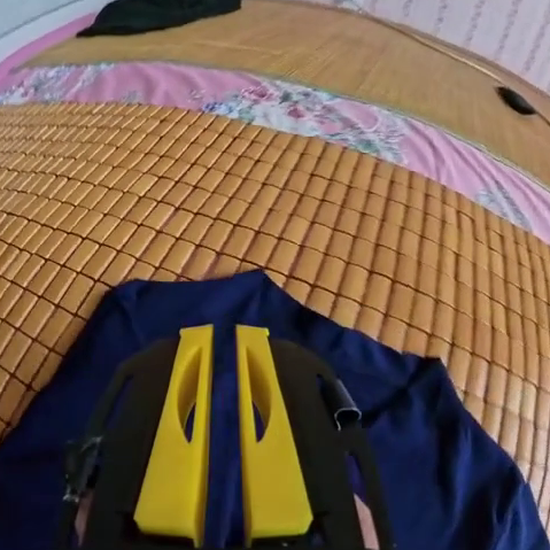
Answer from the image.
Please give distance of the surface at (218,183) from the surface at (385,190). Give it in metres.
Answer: Around 0.220 metres, point to point.
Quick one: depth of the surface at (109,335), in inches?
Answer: Maybe 10.0 inches.
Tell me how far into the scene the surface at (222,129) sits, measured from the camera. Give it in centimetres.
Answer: 47.1 centimetres.
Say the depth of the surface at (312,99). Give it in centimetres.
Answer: It's 55.5 centimetres away.
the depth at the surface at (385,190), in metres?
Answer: Its depth is about 0.424 metres.
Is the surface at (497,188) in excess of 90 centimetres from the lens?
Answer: no
